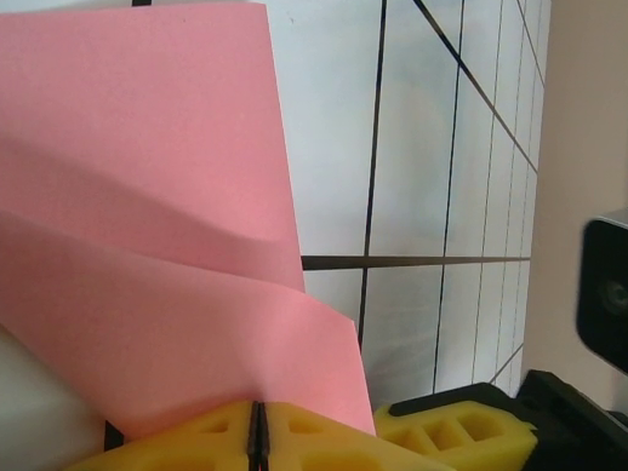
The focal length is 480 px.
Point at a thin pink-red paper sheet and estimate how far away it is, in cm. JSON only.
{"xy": [83, 164], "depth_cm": 7.0}
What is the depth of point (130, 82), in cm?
7.6
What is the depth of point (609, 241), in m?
0.127
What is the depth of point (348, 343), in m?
0.126
